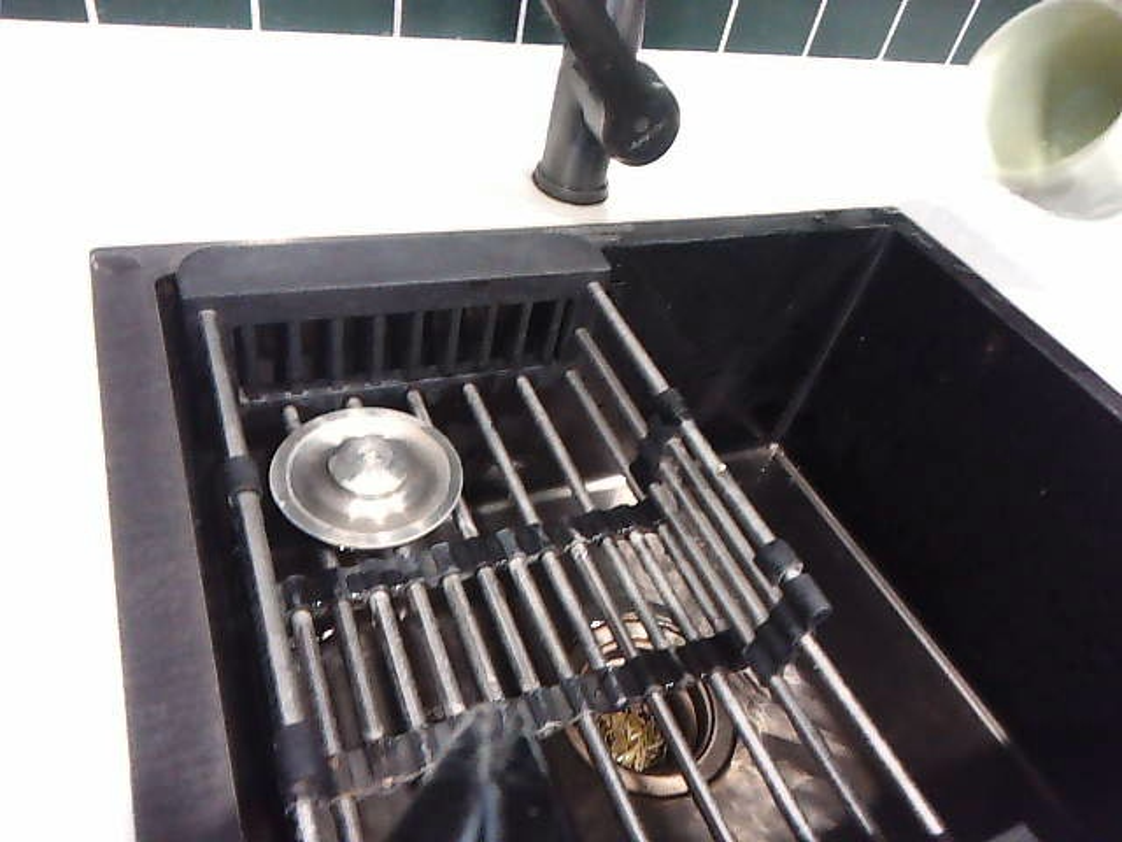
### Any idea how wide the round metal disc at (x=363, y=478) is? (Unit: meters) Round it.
Approximately 0.09m.

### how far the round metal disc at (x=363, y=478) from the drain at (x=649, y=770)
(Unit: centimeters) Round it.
The distance is about 25cm.

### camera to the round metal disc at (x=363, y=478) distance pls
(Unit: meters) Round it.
The camera is 0.36m from the round metal disc at (x=363, y=478).

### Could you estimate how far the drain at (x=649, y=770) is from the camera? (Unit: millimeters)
Estimated at 471mm.

